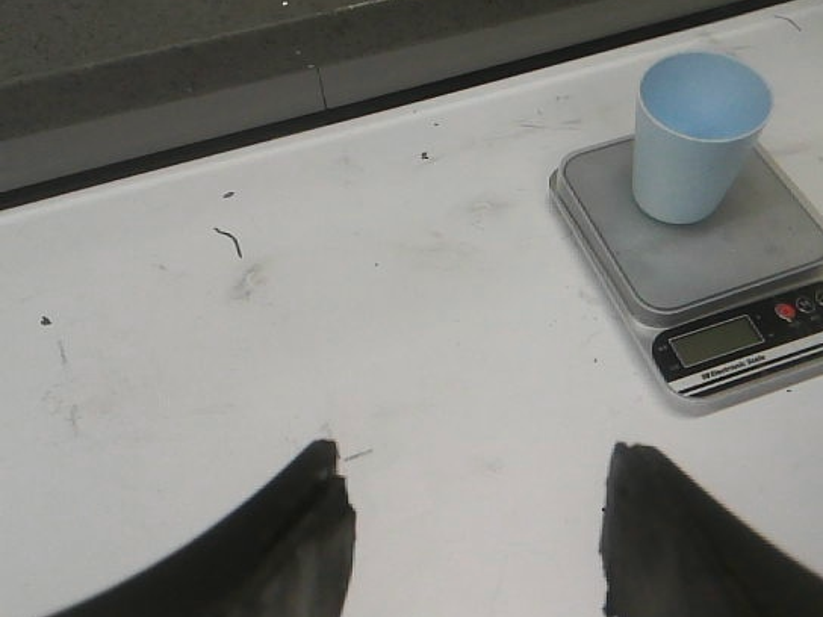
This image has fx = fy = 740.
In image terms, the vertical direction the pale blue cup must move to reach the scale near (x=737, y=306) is down.
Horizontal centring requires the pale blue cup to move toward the left.
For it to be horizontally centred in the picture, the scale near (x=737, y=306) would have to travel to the left.
